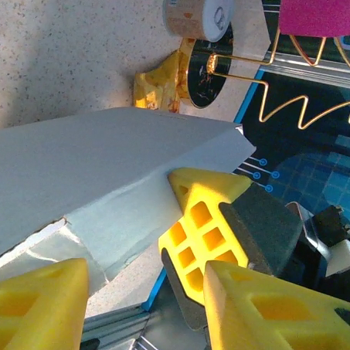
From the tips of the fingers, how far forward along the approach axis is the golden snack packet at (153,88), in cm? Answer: 32 centimetres
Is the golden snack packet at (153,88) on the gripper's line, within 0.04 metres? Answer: yes
